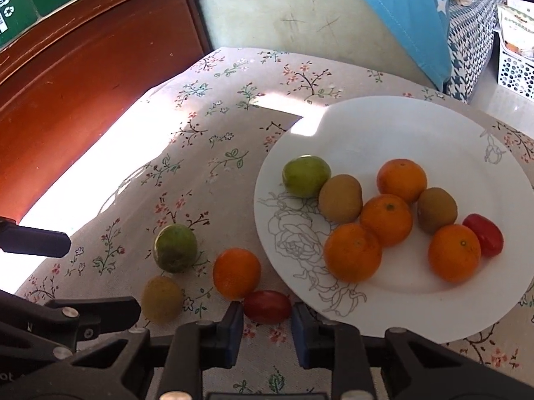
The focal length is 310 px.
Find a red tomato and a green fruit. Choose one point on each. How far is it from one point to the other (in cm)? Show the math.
Red tomato: at (268, 307), depth ≈ 15.7 cm
Green fruit: at (174, 247), depth ≈ 18.8 cm
Difference in the image plane ≈ 6.6 cm
Depth difference = 18.8 - 15.7 = 3.1 cm
Total distance = sqrt(difference in the image plane^2 + depth difference^2) = sqrt(6.6^2 + 3.1^2) = 7.3 cm
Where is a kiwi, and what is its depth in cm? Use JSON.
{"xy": [162, 299], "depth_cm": 17.4}
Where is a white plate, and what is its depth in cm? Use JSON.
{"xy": [509, 289], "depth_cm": 13.4}
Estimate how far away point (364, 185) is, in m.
0.20
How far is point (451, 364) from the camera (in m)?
0.07
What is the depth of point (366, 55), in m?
0.27
